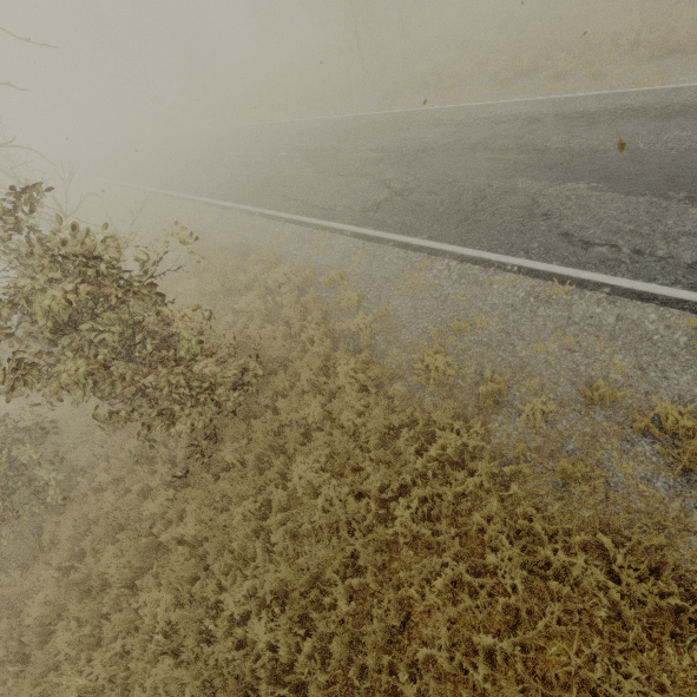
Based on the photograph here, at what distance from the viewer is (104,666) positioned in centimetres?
562

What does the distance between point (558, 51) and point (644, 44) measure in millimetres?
3276

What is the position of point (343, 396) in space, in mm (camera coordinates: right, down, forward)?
(-87, 906, 7078)

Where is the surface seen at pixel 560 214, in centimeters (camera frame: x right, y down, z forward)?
(449, -284, 793)

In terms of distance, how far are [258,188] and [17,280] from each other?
1229 cm

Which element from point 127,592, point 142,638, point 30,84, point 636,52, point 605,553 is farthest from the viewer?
point 30,84

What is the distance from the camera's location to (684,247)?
20.8ft

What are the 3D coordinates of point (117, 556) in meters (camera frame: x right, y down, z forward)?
(-4.12, 3.70, 6.78)

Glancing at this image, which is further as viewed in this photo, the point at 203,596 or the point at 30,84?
the point at 30,84

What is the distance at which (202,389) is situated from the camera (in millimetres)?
5700

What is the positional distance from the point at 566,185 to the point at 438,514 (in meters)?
7.63

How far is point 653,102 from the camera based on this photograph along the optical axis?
935cm

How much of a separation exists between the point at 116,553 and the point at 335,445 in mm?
4422

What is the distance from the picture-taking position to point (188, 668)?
5185 millimetres

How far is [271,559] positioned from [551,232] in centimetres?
800

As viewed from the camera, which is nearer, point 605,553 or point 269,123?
point 605,553

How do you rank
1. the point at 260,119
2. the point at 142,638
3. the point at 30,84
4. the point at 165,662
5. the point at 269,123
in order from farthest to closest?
the point at 30,84 → the point at 260,119 → the point at 269,123 → the point at 142,638 → the point at 165,662

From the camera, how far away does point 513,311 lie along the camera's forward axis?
23.1 feet

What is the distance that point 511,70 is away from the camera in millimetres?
14177

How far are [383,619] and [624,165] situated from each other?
980 centimetres

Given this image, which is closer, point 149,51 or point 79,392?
point 79,392
